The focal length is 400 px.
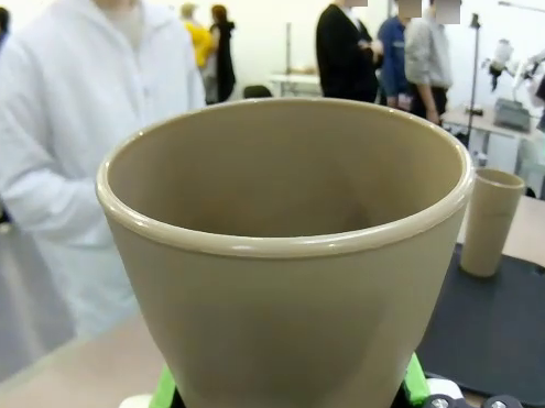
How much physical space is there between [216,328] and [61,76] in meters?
0.672

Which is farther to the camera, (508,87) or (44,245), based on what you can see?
(508,87)

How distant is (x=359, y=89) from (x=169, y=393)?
7.136 ft

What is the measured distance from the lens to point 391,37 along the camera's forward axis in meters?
2.633

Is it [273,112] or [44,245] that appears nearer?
[273,112]

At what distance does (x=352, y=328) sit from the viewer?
62 millimetres

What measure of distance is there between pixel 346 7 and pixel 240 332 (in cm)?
228.8

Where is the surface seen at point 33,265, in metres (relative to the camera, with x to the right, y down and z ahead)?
(-1.568, 0.394, 2.305)

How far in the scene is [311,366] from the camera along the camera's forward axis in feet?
0.215

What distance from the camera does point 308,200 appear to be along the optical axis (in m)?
0.123

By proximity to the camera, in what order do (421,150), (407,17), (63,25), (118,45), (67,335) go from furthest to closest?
(407,17) → (67,335) → (118,45) → (63,25) → (421,150)

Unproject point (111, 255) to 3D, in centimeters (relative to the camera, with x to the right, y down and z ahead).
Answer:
(-29.6, 9.4, 70.0)

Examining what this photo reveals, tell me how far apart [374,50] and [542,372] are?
200.5 centimetres

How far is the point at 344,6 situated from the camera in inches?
79.47

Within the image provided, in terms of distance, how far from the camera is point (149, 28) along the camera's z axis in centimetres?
70.9

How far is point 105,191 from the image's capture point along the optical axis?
0.068 m

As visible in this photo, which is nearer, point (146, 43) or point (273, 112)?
point (273, 112)

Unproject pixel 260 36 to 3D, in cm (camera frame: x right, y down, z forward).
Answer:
(-11.1, -171.5, 389.1)

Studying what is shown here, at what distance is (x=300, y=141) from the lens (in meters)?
0.115

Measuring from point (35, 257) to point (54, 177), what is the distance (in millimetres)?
2177

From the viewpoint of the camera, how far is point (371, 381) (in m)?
0.074

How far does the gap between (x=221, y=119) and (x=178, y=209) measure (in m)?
0.027

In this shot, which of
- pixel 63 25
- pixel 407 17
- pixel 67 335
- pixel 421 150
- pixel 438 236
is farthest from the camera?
pixel 407 17
